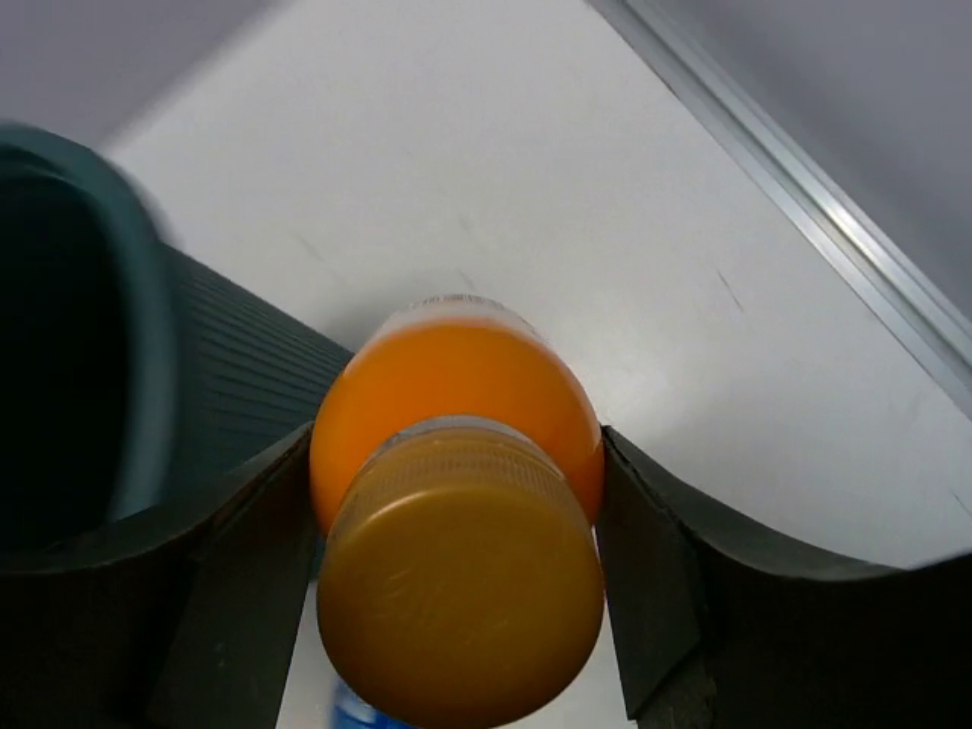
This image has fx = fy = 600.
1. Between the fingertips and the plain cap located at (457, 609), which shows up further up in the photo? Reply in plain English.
The fingertips are further up in the photo.
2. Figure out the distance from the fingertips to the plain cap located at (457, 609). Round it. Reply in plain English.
Straight-line range from the fingertips to the plain cap located at (457, 609): 3 inches.
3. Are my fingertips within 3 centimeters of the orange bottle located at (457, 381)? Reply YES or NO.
NO
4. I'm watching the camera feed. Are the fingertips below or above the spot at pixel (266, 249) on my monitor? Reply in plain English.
The fingertips appear below the spot at pixel (266, 249) in the picture.
